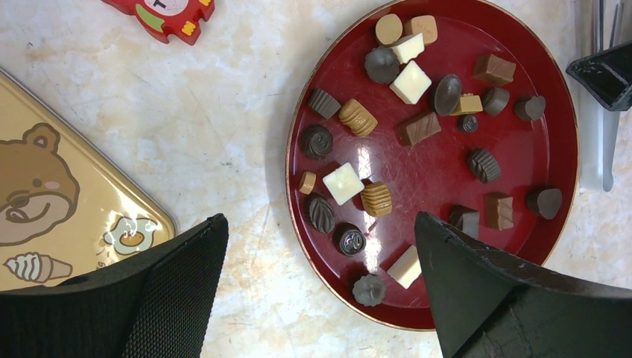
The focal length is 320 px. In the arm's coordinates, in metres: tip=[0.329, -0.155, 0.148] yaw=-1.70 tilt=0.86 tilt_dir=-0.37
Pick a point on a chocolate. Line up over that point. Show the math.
Chocolate: at (317, 139)
Going straight down, the gripper lands at: (279, 195)
Gap right in the picture ≈ 0.027 m
Gap up in the picture ≈ 0.047 m
Picture right, in the arm's axes = (cos(yaw), sin(yaw)) = (cos(-1.70), sin(-1.70)) = (-0.129, -0.992)
Picture up, in the arm's axes = (-sin(yaw), cos(yaw)) = (0.992, -0.129)
Move = gap right × picture right + gap up × picture up = 0.027 × (-0.129, -0.992) + 0.047 × (0.992, -0.129) = (0.043, -0.033) m
Target = tip + move = (0.329, -0.155) + (0.043, -0.033) = (0.372, -0.188) m
Length of the move = √(0.043² + (-0.033)²) = 0.054 m
Lined up already (within 0.02 m)? 0.054 ≥ 0.02, so no
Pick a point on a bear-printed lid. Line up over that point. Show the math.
Bear-printed lid: at (82, 219)
Going straight down, the gripper lands at: (279, 195)
Gap right in the picture ≈ -0.143 m
Gap up in the picture ≈ -0.014 m
Picture right, in the arm's axes = (cos(yaw), sin(yaw)) = (cos(-1.70), sin(-1.70)) = (-0.129, -0.992)
Picture up, in the arm's axes = (-sin(yaw), cos(yaw)) = (0.992, -0.129)
Move = gap right × picture right + gap up × picture up = -0.143 × (-0.129, -0.992) + (-0.014) × (0.992, -0.129) = (0.005, 0.144) m
Target = tip + move = (0.329, -0.155) + (0.005, 0.144) = (0.334, -0.011) m
Length of the move = √(0.005² + 0.144²) = 0.144 m
Lined up already (within 0.02 m)? 0.144 ≥ 0.02, so no
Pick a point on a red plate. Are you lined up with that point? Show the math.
Red plate: at (422, 171)
Going straight down, the gripper lands at: (279, 195)
Gap right in the picture ≈ 0.134 m
Gap up in the picture ≈ 0.021 m
Picture right, in the arm's axes = (cos(yaw), sin(yaw)) = (cos(-1.70), sin(-1.70)) = (-0.129, -0.992)
Picture up, in the arm's axes = (-sin(yaw), cos(yaw)) = (0.992, -0.129)
Move = gap right × picture right + gap up × picture up = 0.134 × (-0.129, -0.992) + 0.021 × (0.992, -0.129) = (0.004, -0.136) m
Target = tip + move = (0.329, -0.155) + (0.004, -0.136) = (0.333, -0.291) m
Length of the move = √(0.004² + (-0.136)²) = 0.136 m
Lined up (within 0.02 m)? 0.136 ≥ 0.02, so no
